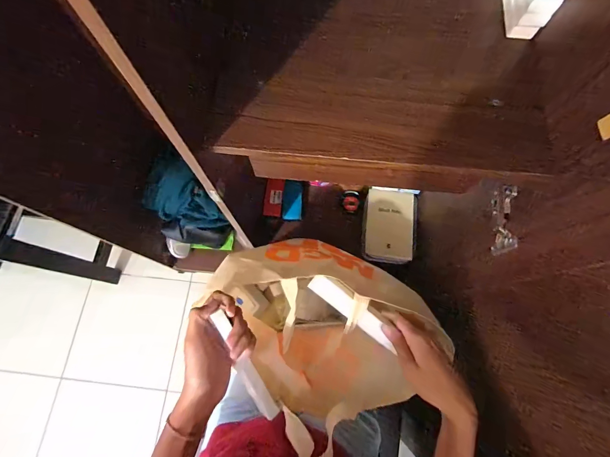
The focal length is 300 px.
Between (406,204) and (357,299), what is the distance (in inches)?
13.99

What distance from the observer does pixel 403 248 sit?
26.88 inches

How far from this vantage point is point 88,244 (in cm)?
106.1

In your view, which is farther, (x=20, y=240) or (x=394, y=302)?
(x=20, y=240)

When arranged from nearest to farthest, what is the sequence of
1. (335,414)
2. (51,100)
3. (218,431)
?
(335,414) → (218,431) → (51,100)

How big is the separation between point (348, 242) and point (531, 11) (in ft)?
1.75

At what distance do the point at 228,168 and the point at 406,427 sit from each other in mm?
714

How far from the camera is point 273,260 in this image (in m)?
0.48

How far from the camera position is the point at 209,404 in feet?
1.21

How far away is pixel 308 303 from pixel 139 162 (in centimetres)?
69.2

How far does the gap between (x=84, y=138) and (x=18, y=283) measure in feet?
2.87

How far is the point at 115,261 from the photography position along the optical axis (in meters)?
1.19

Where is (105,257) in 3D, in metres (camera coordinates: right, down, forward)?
(-0.748, 0.108, 1.141)

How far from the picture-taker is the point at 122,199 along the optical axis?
927 mm

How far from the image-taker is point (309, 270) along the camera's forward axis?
0.47 metres

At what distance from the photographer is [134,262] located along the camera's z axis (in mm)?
1253

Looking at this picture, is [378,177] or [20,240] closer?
[378,177]

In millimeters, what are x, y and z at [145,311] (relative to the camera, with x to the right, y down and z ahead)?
(-708, 368, 1351)

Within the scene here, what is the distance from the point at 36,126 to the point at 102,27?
2.229 ft

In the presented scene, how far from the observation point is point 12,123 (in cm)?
61.1

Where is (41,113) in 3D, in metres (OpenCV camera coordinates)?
(-0.569, -0.248, 0.658)

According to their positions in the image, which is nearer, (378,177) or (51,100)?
(378,177)

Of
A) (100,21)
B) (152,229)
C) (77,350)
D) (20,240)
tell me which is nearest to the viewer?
(100,21)
